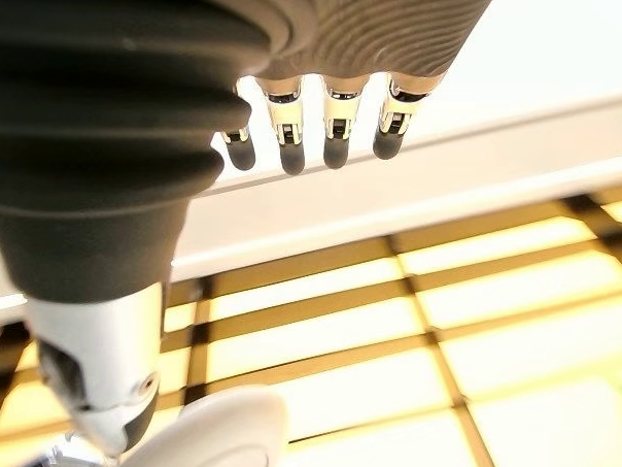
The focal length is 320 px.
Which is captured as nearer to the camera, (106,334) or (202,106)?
(202,106)

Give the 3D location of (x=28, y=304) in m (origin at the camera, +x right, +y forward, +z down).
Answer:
(-0.099, 0.109, 0.025)

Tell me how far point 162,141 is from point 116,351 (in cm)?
10.0

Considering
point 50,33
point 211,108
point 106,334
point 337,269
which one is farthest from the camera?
point 337,269

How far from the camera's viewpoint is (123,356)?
0.127 m

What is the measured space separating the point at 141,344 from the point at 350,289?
2.615ft

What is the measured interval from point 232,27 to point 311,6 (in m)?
0.019

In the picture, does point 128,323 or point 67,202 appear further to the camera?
point 128,323

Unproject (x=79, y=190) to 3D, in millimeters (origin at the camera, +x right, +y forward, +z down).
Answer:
(-44, 60, -8)

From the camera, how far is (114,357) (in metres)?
0.125

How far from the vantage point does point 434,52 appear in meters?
0.090

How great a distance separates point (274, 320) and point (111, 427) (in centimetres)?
74.4

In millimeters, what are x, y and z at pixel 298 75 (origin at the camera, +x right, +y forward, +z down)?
(-4, 98, -46)

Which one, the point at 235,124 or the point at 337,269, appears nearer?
the point at 235,124

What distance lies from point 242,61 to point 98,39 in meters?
0.027

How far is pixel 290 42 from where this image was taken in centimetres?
7.7

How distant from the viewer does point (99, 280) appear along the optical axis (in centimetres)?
7.9

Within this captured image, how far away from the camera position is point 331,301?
88.6 centimetres

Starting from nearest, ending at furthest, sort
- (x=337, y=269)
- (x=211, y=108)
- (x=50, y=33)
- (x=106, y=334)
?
(x=50, y=33), (x=211, y=108), (x=106, y=334), (x=337, y=269)

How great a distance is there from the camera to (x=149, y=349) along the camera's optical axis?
13.8cm

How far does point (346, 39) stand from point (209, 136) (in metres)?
0.041

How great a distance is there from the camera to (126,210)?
0.065 metres

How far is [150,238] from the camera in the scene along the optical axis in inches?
3.23
